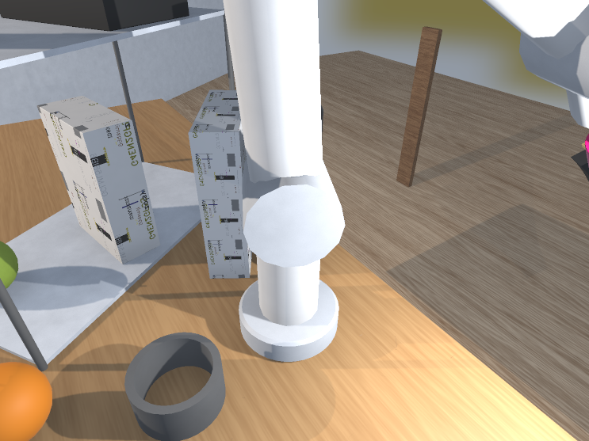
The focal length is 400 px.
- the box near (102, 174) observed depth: 515 millimetres.
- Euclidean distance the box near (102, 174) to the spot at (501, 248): 2147 millimetres.
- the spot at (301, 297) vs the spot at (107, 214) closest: The spot at (301, 297).
